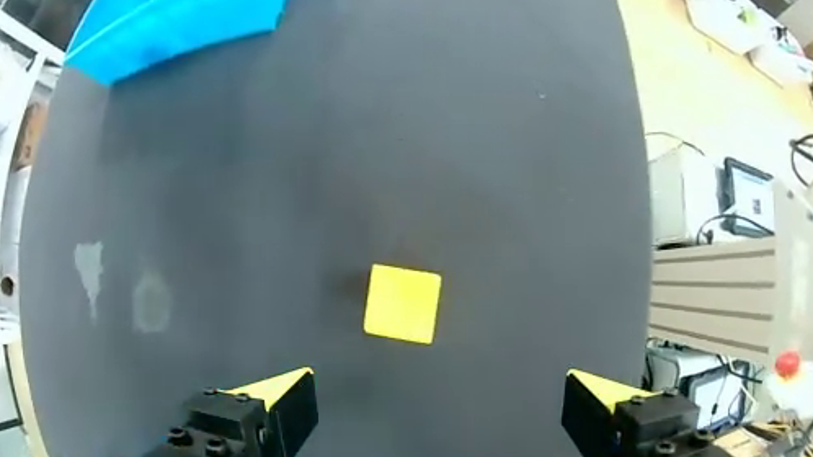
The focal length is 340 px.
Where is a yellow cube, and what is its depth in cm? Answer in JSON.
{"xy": [402, 296], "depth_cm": 14.7}
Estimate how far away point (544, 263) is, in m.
0.180
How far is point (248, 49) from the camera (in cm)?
19.1
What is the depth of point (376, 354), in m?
0.176
